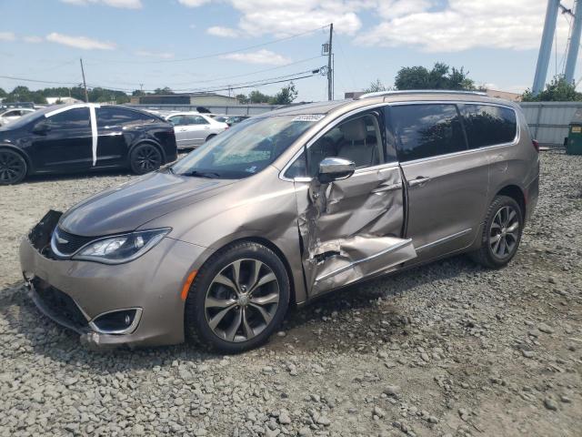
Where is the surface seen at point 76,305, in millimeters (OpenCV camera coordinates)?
(-1338, 543, 2799)

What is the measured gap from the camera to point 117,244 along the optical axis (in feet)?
9.12

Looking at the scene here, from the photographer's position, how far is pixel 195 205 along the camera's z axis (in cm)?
294

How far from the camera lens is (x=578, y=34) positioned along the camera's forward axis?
4509 centimetres

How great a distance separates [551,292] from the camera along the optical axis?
413 centimetres

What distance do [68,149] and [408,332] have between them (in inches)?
327

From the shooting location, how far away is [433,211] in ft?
12.9

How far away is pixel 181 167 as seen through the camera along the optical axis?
3988 mm

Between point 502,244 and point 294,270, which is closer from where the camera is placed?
point 294,270

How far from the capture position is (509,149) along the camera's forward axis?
4.58 m

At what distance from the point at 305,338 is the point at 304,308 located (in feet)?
1.55

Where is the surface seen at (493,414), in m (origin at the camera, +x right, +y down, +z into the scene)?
(1.12, 1.09, 2.49)

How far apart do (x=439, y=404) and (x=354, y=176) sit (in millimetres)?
1686

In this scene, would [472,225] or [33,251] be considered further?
[472,225]

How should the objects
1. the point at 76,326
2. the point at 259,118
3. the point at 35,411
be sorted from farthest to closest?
1. the point at 259,118
2. the point at 76,326
3. the point at 35,411

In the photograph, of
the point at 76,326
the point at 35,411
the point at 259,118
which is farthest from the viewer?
the point at 259,118

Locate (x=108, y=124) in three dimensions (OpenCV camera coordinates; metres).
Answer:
(-3.96, -2.05, 9.73)

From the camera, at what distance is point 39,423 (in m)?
2.36

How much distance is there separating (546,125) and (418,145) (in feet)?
70.9

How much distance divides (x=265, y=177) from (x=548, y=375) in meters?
2.26

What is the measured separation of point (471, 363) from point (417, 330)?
52 cm

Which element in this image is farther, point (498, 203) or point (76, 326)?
point (498, 203)

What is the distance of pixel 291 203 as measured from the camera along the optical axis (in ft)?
10.3
